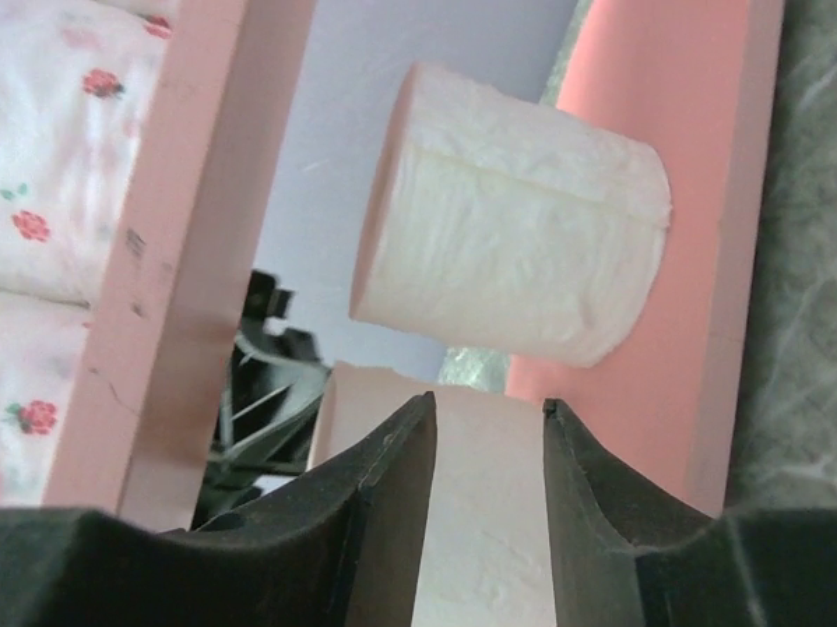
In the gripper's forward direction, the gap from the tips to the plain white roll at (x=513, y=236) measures 79 millimetres.
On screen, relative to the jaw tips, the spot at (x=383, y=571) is lower.
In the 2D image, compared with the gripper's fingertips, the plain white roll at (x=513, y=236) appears higher.
